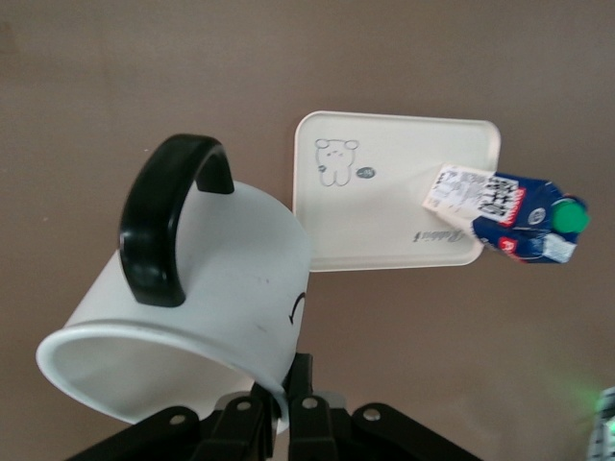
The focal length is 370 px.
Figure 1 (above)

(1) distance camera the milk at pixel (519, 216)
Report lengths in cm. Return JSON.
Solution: {"result_cm": 40.3}
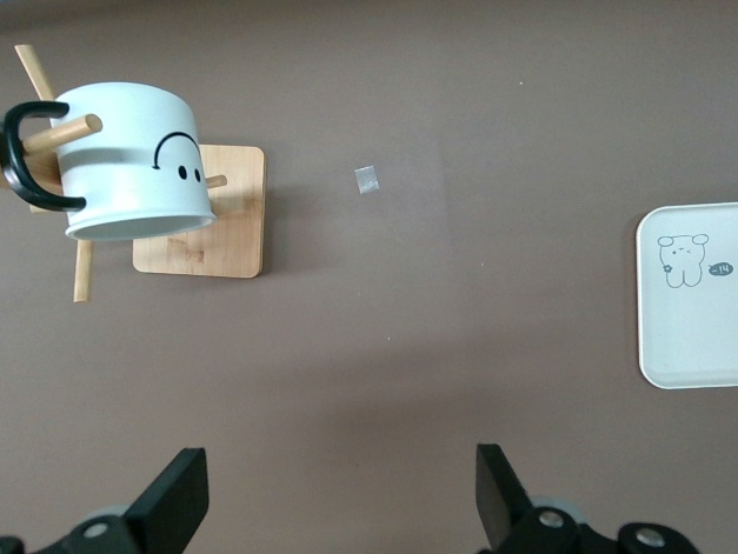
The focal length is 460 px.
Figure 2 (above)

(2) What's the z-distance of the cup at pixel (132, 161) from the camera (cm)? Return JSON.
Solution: {"result_cm": 28.4}
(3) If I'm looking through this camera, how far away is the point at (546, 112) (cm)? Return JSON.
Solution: {"result_cm": 54.4}
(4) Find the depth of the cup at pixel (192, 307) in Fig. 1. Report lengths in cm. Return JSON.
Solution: {"result_cm": 12.0}
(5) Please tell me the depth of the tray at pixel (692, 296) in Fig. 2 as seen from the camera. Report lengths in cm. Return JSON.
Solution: {"result_cm": 54.1}
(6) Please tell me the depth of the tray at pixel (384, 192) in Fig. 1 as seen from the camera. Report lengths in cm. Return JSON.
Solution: {"result_cm": 53.4}
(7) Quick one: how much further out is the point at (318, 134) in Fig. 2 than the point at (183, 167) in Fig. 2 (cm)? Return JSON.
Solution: {"result_cm": 25.6}
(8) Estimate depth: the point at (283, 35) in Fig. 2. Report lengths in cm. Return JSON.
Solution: {"result_cm": 55.8}
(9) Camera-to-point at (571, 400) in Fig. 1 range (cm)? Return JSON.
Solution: {"result_cm": 74.0}
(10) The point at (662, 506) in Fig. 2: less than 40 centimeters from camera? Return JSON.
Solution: {"result": false}
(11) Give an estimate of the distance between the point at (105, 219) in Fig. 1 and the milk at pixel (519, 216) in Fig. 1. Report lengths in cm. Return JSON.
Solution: {"result_cm": 48.7}
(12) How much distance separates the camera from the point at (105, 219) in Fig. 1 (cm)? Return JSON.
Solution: {"result_cm": 46.1}
